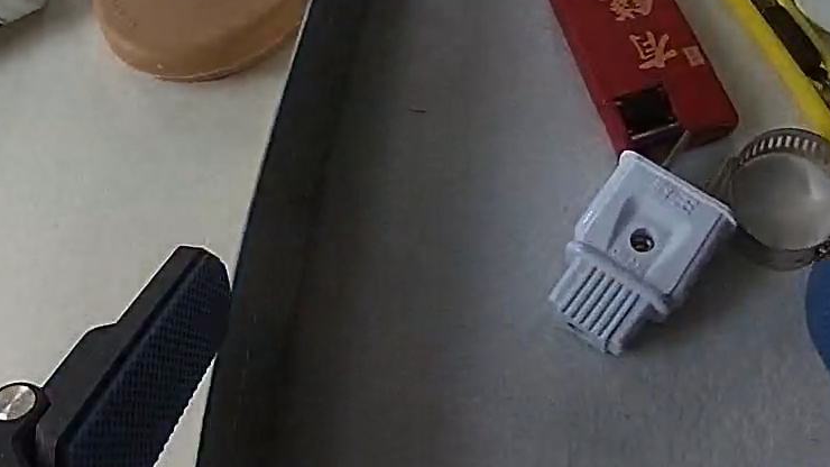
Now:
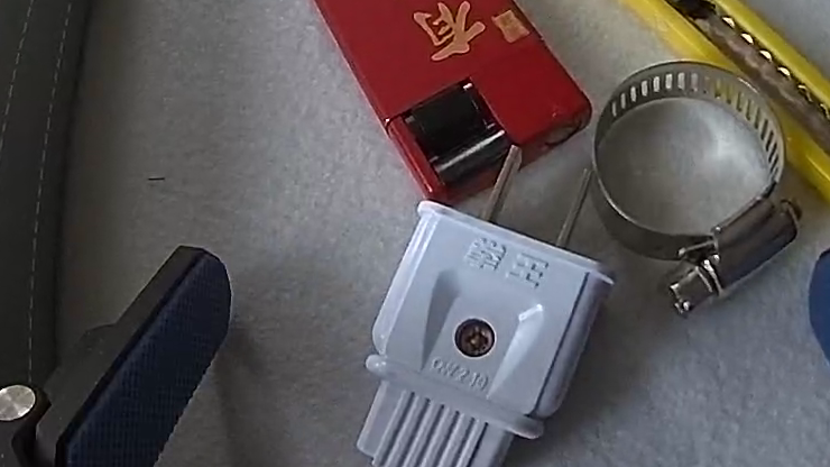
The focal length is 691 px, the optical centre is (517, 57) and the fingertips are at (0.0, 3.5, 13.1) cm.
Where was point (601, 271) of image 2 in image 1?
[730, 215]
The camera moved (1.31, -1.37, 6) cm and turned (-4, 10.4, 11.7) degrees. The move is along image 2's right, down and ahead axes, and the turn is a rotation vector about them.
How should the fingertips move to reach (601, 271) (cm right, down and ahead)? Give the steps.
In image 1: (730, 215)
Lens distortion: small
With the camera's turn undone = (730, 215) rotated by (4, -10.4, -11.7) degrees = (619, 128)
Disparity in y = 128 − 271 = -143 px
Pixels from centre = 128 − 57 = 71 px
Depth = (focal length × move down − pixels from centre × move ahead) / disparity = (691 × (-1.37) − 71 × 6) / (-143) = (-946.67 − 426) / (-143) = -1372.67 / (-143) = 9.6 cm
Right of the camera = (x − centre x) × depth / focal length = (601 − 517) × 9.6 / 691 = 1.2 cm
Down from the camera = (y − centre y) × depth / focal length = (271 − 57) × 9.6 / 691 = 3.0 cm
From the fingertips = (right, down, depth) − fingertips = (1.2, 3.0, 9.6) − (0.0, 3.5, 13.1) = (1.2, -0.5, -3.5) cm
If I closed now, would that point be between the fingertips? maybe
